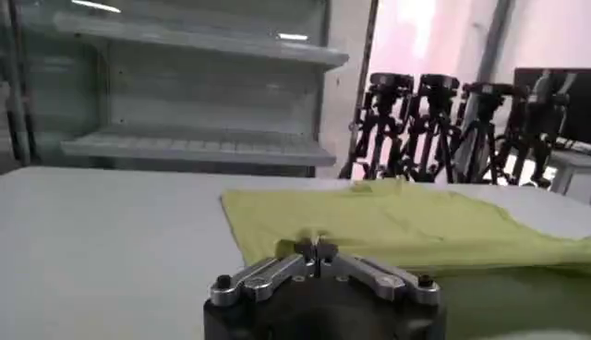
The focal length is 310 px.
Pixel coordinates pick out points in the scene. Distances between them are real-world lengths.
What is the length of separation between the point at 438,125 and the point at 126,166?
1395 mm

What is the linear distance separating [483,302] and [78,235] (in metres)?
0.453

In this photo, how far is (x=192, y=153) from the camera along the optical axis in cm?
102.1

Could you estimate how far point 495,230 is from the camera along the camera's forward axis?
1.636 feet

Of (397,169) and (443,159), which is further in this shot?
(443,159)

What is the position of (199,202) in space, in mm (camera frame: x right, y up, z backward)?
(-153, -46, -482)

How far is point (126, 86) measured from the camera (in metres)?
1.144

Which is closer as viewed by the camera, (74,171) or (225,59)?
(74,171)

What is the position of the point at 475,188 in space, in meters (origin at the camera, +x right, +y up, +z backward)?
(0.434, -0.034, -0.735)

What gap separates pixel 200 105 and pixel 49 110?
1.629ft

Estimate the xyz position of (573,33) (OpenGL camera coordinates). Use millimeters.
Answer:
(1571, 793, -1721)

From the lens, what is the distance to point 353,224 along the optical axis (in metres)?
0.464

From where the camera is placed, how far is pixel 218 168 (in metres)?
1.371

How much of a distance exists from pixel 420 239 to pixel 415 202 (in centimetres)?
16.4

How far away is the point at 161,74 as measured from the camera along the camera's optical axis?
45.89 inches

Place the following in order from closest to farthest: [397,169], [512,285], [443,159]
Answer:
[512,285]
[397,169]
[443,159]

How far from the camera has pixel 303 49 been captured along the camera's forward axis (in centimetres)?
101.4

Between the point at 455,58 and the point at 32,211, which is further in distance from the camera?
the point at 455,58

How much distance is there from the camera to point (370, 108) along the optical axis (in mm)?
1354

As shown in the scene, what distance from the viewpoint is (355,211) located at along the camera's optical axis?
0.520 meters

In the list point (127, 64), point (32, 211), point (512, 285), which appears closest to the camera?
point (512, 285)

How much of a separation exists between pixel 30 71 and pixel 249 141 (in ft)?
2.243

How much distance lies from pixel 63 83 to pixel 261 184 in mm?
828
